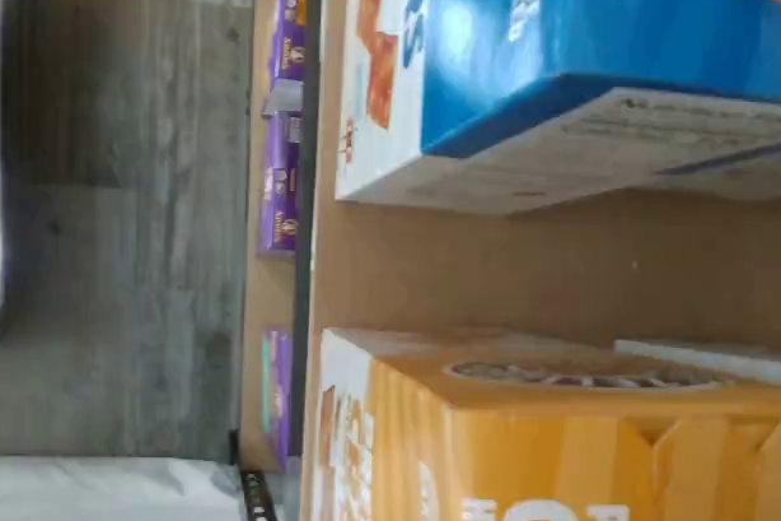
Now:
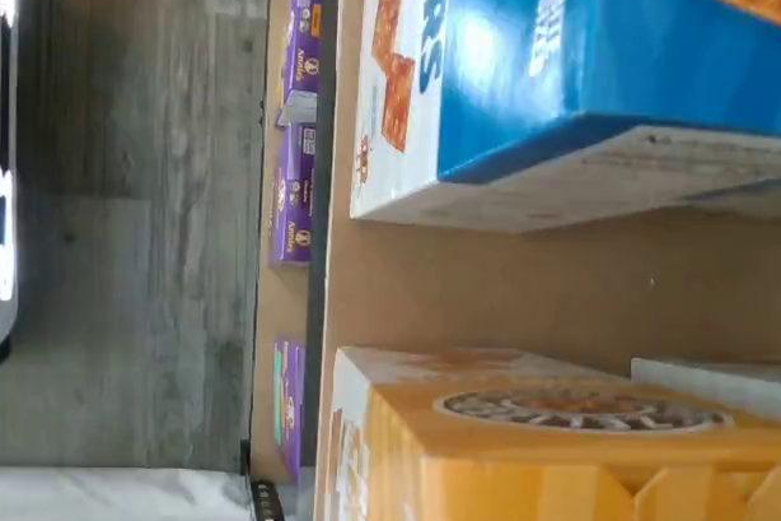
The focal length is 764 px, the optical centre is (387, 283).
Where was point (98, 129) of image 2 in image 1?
[83, 118]
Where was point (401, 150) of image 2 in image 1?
[385, 127]
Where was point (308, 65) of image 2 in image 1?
[294, 54]
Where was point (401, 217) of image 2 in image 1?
[387, 197]
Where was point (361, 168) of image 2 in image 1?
[347, 149]
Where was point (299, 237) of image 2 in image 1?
[286, 226]
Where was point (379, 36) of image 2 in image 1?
[363, 16]
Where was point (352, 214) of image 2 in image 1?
[338, 195]
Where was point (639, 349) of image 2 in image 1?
[621, 332]
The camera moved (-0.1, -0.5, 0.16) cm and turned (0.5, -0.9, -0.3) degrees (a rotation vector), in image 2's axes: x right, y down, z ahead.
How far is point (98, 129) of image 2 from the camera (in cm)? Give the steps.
Same point in image 1: (83, 118)
Lens distortion: small
With the camera's turn undone = (83, 118) rotated by (-0.5, 0.9, 0.3) degrees = (98, 124)
Disparity in y = 124 - 129 = -5 px, too small to triangulate
Depth by eye ≈ 100.1 cm
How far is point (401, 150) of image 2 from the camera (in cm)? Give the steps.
Same point in image 1: (385, 127)
Lens distortion: small
With the camera's turn undone = (385, 127) rotated by (-0.5, 0.9, 0.3) degrees = (398, 134)
Disparity in y = 134 - 150 = -16 px
Pixels from centre = 134 - 283 = -149 px
Depth = (focal length * move down - pixels from centre * move ahead) / disparity = (764 * (-0.5) - (-149) * 0.16) / (-16) = (-382 - (-23.84)) / (-16) = -358.16 / (-16) = 22.4 cm
